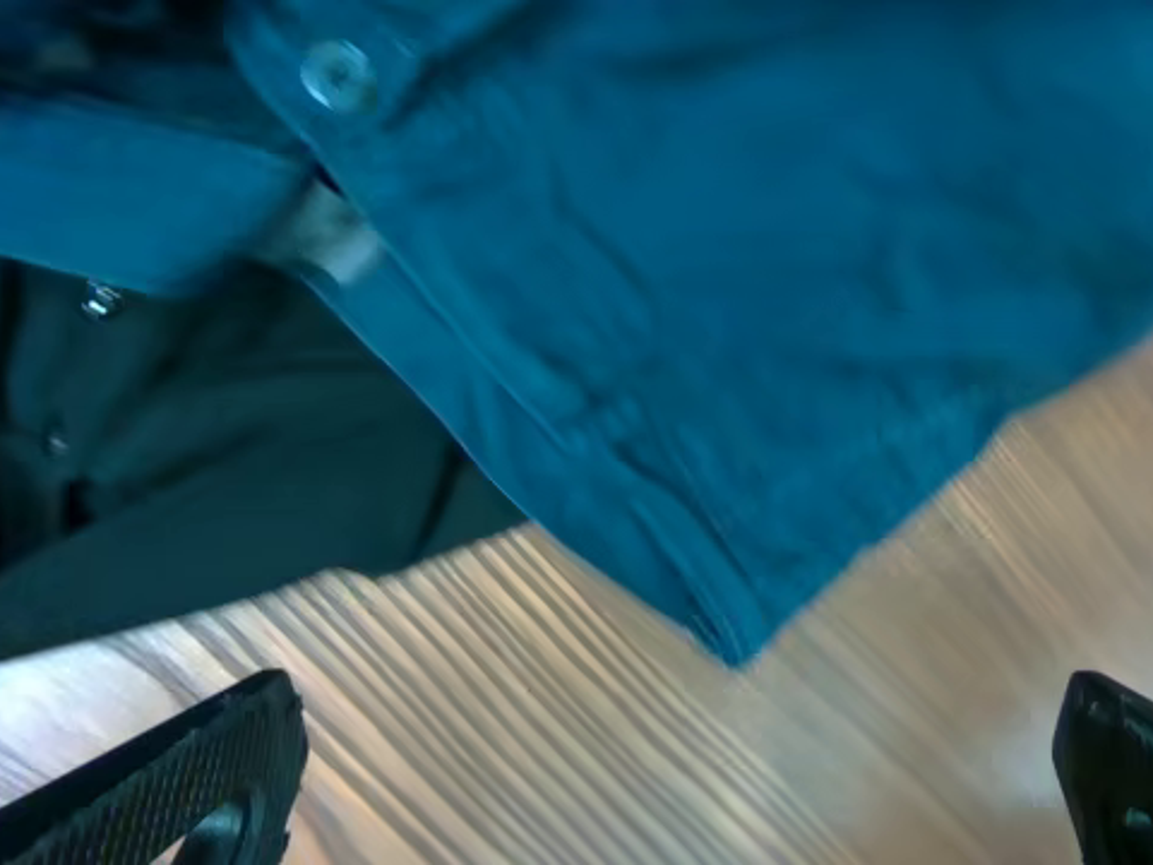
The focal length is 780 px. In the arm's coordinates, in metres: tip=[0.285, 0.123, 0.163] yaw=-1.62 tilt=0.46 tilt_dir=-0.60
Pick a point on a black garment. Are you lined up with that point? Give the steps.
Black garment: at (181, 452)
Going straight down, the gripper lands at: (563, 510)
Error right in the picture ≈ -0.104 m
Error up in the picture ≈ 0.019 m
Picture right, in the arm's axes = (cos(yaw), sin(yaw)) = (cos(-1.62), sin(-1.62)) = (-0.049, -0.999)
Picture up, in the arm's axes = (-sin(yaw), cos(yaw)) = (0.999, -0.049)
Move = error right × picture right + error up × picture up = -0.104 × (-0.049, -0.999) + 0.019 × (0.999, -0.049) = (0.024, 0.103) m
Target = tip + move = (0.285, 0.123) + (0.024, 0.103) = (0.309, 0.226) m
Length of the move = √(0.024² + 0.103²) = 0.106 m
Lined up (within 0.02 m)? 0.106 ≥ 0.02, so no
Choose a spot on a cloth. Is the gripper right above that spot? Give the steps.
Cloth: at (729, 239)
Going straight down, the gripper lands at: (563, 510)
Error right in the picture ≈ 0.049 m
Error up in the picture ≈ 0.082 m
Picture right, in the arm's axes = (cos(yaw), sin(yaw)) = (cos(-1.62), sin(-1.62)) = (-0.049, -0.999)
Picture up, in the arm's axes = (-sin(yaw), cos(yaw)) = (0.999, -0.049)
Move = error right × picture right + error up × picture up = 0.049 × (-0.049, -0.999) + 0.082 × (0.999, -0.049) = (0.080, -0.053) m
Target = tip + move = (0.285, 0.123) + (0.080, -0.053) = (0.365, 0.070) m
Length of the move = √(0.080² + (-0.053)²) = 0.096 m
Lined up (within 0.02 m)? 0.096 ≥ 0.02, so no
